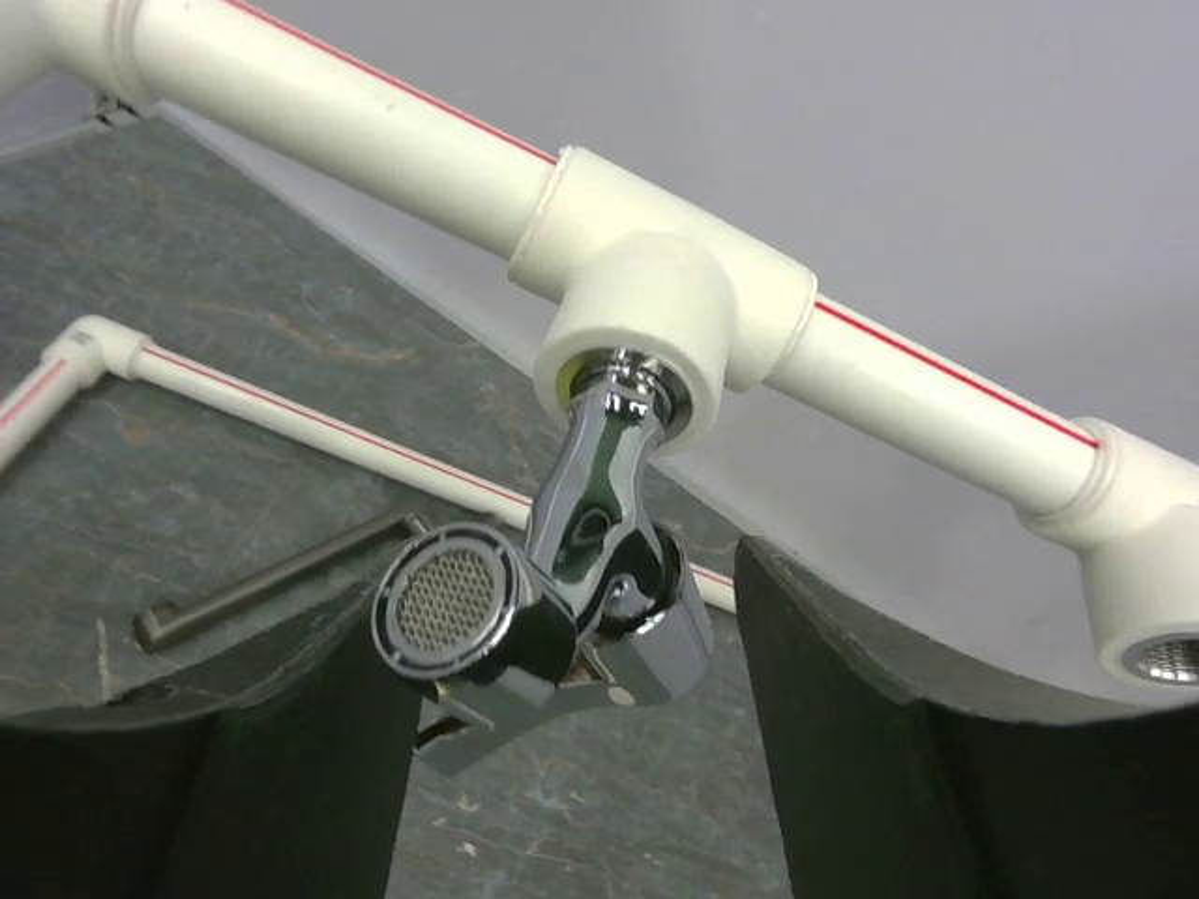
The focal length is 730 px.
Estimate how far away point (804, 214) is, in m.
0.51
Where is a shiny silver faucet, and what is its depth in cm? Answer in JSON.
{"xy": [585, 617], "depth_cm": 12.1}
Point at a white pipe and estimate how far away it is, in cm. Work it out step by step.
Pixel: (847, 366)
Endpoints: (914, 453), (959, 367)
Apparent span = √((959 − 914)² + (453 − 367)²) = 97 px
True span ≈ 2.3 cm
Depth = focal length × true span ÷ apparent span = 730 × 2.3 ÷ 97 = 17.3 cm
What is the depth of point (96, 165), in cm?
61.5
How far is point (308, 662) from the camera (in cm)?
8.6
